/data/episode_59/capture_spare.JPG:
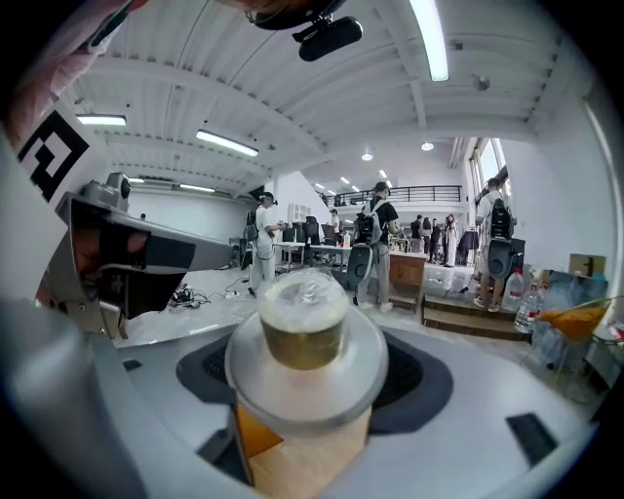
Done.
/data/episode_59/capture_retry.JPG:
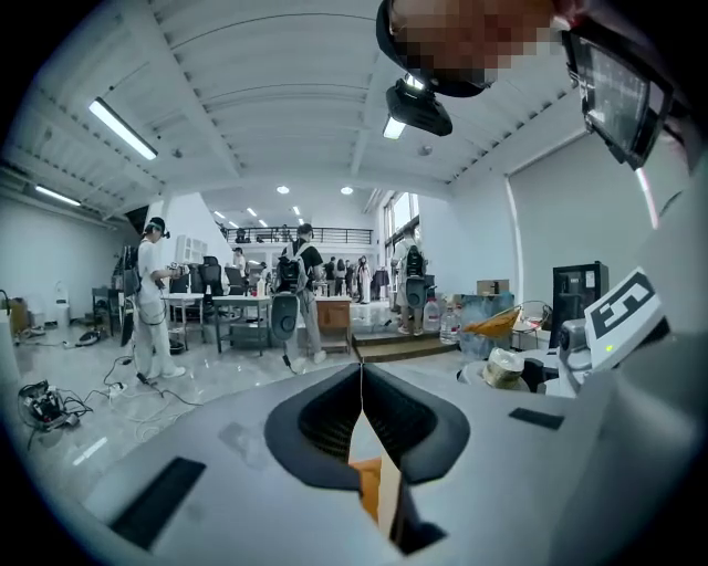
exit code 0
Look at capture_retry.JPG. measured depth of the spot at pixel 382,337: 2.15 m
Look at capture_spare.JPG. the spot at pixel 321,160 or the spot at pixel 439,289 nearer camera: the spot at pixel 439,289
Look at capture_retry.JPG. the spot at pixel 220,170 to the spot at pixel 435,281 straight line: 4.42 m
